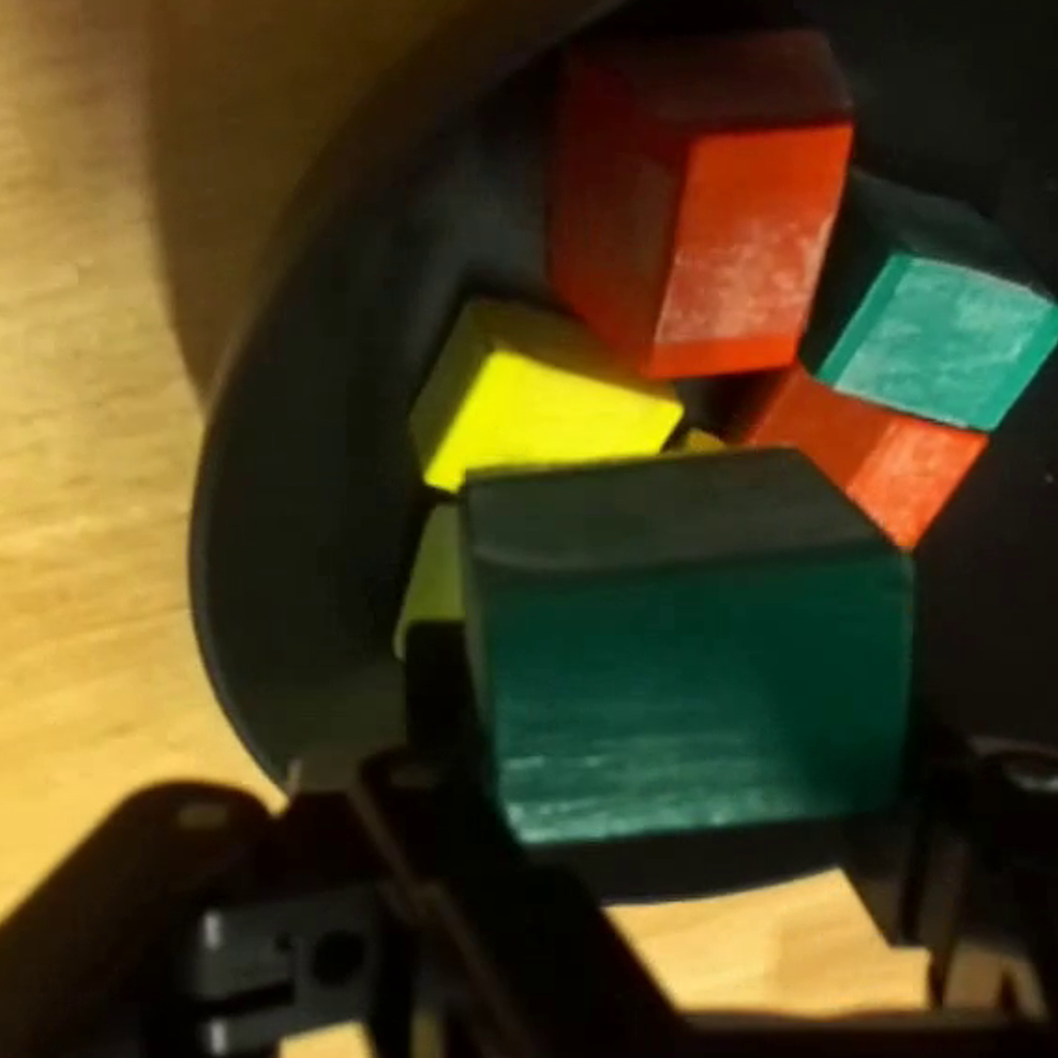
For my lab report, what is the width of the long red block at (699, 118)? Answer in a sentence.
Answer: The span of the long red block at (699, 118) from edge to edge is 4.6 cm.
How far is the green block at (682, 578) from where the picture was taken? Answer in a sentence.
Answer: In this image, the depth of the green block at (682, 578) is roughly 12.8 cm.
For my lab report, what is the width of the green block at (682, 578)? Answer in a sentence.
Answer: The real-world width of the green block at (682, 578) is close to 4.2 cm.
